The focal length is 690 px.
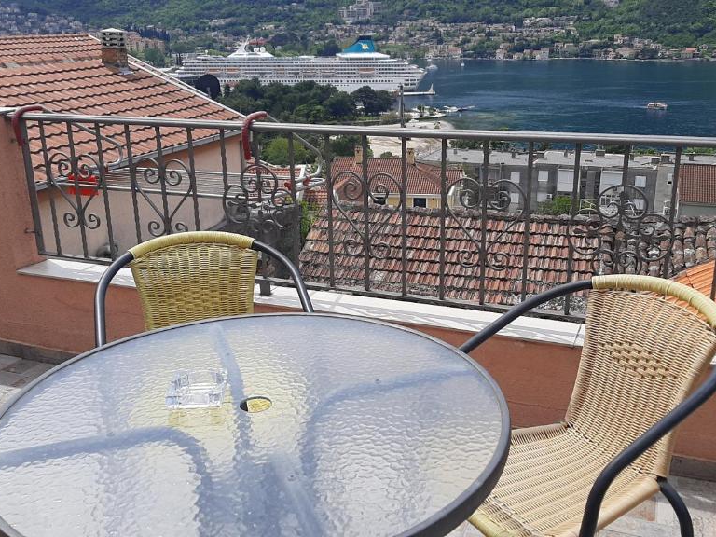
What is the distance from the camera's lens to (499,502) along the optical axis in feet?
5.23

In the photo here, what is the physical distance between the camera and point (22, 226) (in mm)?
3428

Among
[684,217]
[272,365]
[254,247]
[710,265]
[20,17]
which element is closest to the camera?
[272,365]

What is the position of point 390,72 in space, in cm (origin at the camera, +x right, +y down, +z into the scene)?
(342, -2078, 7307)

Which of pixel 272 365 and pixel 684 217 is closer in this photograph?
pixel 272 365

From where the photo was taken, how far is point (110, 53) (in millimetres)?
14703

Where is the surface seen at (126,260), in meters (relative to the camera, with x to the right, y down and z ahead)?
(-0.77, -0.03, 2.33)

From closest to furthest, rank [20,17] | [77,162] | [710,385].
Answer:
[710,385] → [77,162] → [20,17]

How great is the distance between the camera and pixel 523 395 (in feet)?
8.73

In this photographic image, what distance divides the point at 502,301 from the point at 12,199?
2.37m

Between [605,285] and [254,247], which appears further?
[254,247]

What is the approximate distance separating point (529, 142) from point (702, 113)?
6216 cm

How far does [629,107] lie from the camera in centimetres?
5851

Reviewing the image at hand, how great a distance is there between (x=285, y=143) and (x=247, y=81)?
171 feet

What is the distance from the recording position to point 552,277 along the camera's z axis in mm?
4790

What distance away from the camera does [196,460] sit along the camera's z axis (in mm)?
1318

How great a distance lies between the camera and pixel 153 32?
69.4 meters

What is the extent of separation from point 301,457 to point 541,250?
4034 mm

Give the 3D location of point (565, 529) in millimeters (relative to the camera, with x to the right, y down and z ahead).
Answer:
(452, 568, 1496)

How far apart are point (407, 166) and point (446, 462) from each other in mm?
1767

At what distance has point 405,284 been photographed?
2.95m

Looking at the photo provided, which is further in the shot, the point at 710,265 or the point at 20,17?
the point at 20,17

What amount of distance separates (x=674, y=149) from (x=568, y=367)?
86 centimetres
